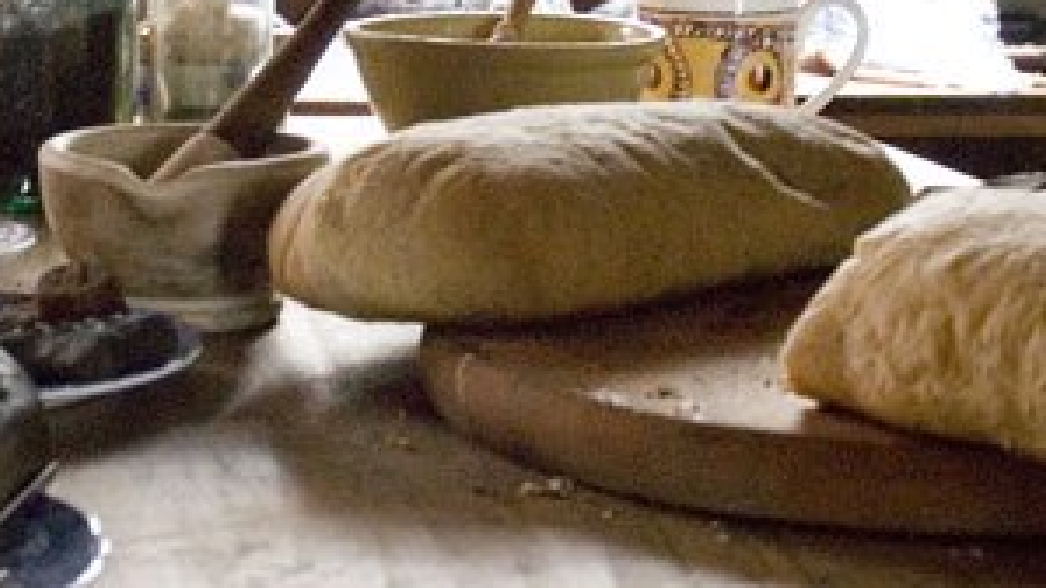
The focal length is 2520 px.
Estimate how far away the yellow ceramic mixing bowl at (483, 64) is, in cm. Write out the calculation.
Opposite edges: (359, 76), (663, 38)
Physical size ≈ 19.1 cm
Apparent size = √((663 - 359)² + (76 - 38)²) = 306 px
Distance from the camera = focal length × physical size / apparent size = 2520 × 19.1 / 306 = 157.3 cm
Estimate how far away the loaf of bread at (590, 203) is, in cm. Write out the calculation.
Opposite edges: (268, 263), (904, 170)
Physical size ≈ 31.1 cm
Apparent size = √((904 - 268)² + (263 - 170)²) = 643 px
Distance from the camera = focal length × physical size / apparent size = 2520 × 31.1 / 643 = 121.9 cm
